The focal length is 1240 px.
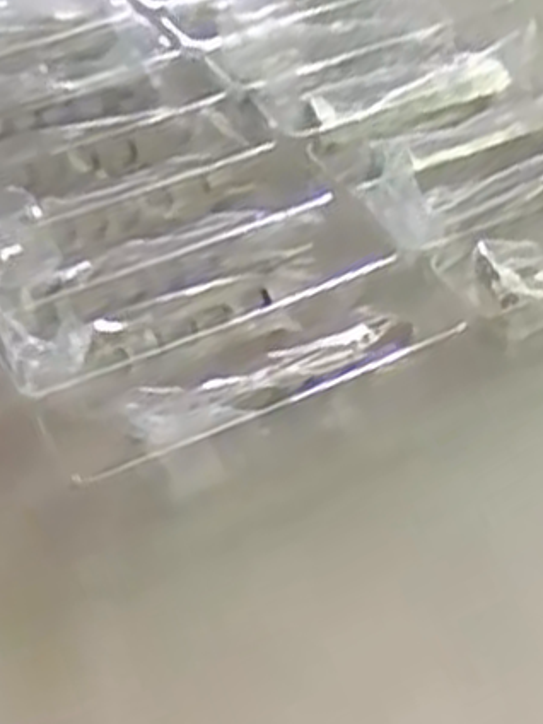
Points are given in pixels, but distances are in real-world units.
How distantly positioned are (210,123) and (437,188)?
0.428ft

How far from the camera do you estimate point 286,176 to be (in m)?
0.584

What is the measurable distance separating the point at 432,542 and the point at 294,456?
0.215ft

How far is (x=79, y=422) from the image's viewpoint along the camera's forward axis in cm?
47.8

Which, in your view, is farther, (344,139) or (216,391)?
(344,139)

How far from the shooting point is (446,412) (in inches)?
18.87

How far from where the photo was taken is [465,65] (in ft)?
1.995

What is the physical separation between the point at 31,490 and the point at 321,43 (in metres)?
0.288

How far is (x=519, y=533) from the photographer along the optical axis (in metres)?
0.437

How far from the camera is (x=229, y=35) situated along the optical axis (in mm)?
635

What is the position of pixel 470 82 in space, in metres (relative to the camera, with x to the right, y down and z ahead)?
(0.096, -0.132, 0.609)

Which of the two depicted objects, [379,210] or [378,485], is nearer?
[378,485]

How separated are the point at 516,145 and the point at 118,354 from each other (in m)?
0.200

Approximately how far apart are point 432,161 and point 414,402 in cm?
12.0

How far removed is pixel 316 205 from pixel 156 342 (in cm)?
9.6

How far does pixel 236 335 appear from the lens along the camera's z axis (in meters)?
0.495

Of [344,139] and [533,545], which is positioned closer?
[533,545]

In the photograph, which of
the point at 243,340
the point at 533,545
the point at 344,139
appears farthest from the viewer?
the point at 344,139

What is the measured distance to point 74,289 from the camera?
1.671 ft

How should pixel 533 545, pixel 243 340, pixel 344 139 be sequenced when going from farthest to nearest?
pixel 344 139 → pixel 243 340 → pixel 533 545

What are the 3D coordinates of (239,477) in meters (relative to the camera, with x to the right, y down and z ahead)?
(-0.012, 0.043, 0.465)

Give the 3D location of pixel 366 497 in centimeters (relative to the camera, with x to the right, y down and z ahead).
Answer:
(3.5, 5.0, 45.3)

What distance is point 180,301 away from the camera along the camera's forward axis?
50.2cm
